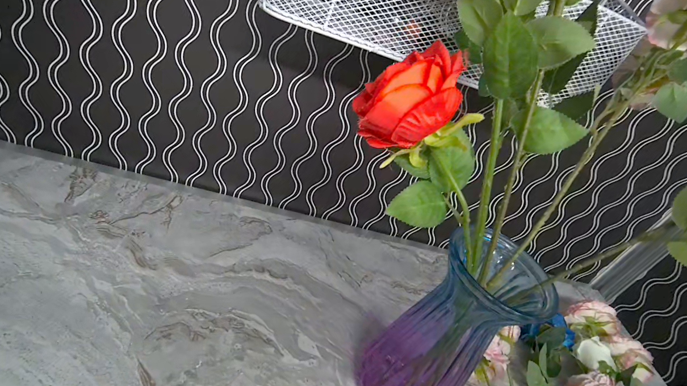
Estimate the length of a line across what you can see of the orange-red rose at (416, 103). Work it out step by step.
Actual size ≈ 5.1 cm
Edge pixels: (391, 65), (435, 131)
Size in the image = √((435 - 391)² + (131 - 65)²) = 79 px
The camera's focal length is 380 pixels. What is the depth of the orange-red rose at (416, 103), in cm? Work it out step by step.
Depth = focal length · actual size / size in the image = 380 · 5.1 / 79 = 24.5 cm
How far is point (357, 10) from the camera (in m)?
0.378
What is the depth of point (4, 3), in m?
0.495
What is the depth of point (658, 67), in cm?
36.2
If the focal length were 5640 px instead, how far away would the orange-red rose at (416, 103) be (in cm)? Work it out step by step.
Depth = focal length · actual size / size in the image = 5640 · 5.1 / 79 = 364.1 cm
